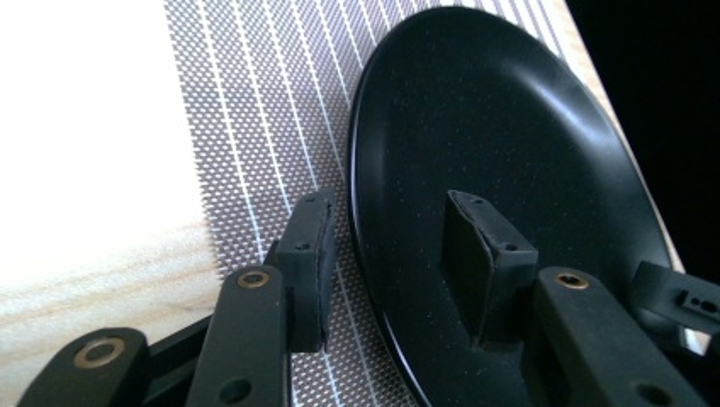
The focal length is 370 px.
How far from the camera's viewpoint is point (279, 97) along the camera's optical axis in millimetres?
140

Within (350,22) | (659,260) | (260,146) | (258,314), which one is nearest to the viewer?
(258,314)

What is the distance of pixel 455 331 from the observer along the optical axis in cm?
12.7

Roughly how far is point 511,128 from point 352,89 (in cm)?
9.4

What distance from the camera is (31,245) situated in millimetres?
88

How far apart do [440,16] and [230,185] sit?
126mm

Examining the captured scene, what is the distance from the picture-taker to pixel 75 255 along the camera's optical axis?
92 millimetres

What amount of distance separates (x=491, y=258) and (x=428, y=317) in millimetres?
53

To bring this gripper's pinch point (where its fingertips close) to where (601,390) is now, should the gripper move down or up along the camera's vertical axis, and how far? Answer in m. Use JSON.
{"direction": "down", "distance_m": 0.017}

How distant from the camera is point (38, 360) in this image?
0.08 m

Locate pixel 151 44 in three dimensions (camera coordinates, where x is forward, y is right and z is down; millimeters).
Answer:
(119, -67, -52)

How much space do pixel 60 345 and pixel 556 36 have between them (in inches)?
12.87

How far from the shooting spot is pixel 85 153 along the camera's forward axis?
0.329ft

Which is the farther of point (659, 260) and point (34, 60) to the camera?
point (659, 260)

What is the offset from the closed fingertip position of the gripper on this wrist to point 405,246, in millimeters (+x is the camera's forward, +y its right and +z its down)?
(16, 6, 9)

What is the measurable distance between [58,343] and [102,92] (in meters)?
0.07

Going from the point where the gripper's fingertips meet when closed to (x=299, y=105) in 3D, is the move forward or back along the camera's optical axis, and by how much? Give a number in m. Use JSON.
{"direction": "forward", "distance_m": 0.031}

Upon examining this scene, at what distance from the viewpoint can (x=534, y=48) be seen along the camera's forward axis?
0.20 metres

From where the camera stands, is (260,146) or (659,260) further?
(659,260)

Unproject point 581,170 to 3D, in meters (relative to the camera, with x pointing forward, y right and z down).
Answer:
(0.213, 0.130, -0.019)

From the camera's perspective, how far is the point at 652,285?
183mm

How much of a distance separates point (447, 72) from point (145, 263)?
153 mm

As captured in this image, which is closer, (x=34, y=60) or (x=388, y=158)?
(x=34, y=60)

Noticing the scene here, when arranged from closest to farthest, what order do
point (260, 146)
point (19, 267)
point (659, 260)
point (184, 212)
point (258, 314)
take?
point (258, 314) → point (19, 267) → point (184, 212) → point (260, 146) → point (659, 260)

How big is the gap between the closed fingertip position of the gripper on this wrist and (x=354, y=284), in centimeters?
2.3

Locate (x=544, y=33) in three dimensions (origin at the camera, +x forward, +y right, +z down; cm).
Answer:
(26.3, 13.4, -12.2)

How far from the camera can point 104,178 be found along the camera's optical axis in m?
0.10
